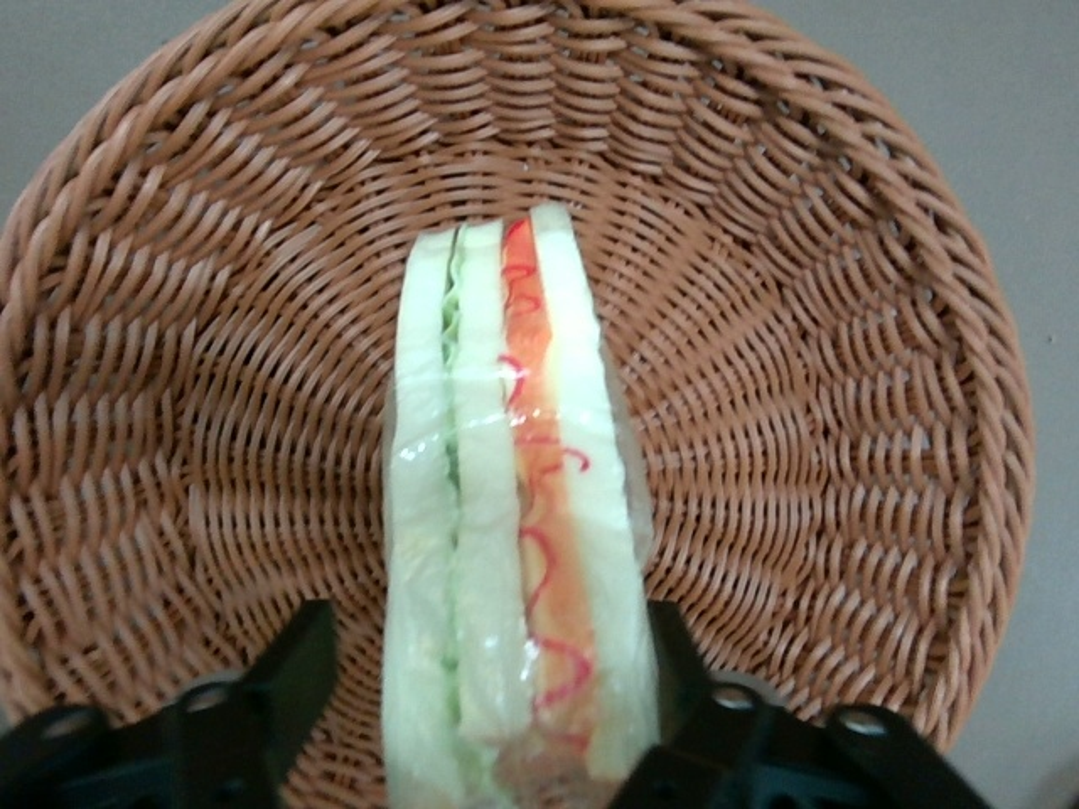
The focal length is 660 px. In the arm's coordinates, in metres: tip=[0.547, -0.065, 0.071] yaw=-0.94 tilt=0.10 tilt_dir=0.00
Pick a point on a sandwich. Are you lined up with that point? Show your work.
Sandwich: at (506, 506)
Where the gripper would land: (495, 622)
Gap right in the image ≈ 0.004 m
Gap up in the image ≈ 0.037 m
Image right, in the arm's axes = (cos(yaw), sin(yaw)) = (cos(-0.94), sin(-0.94)) = (0.590, -0.808)
Image up, in the arm's axes = (-sin(yaw), cos(yaw)) = (0.808, 0.590)
Move = gap right · image right + gap up · image up = 0.004 · (0.590, -0.808) + 0.037 · (0.808, 0.590) = (0.032, 0.019) m
New position = tip + move = (0.547, -0.065) + (0.032, 0.019) = (0.579, -0.046) m
Distance to move = √(0.032² + 0.019²) = 0.037 m
Lined up (within 0.02 m)? 0.037 ≥ 0.02, so no
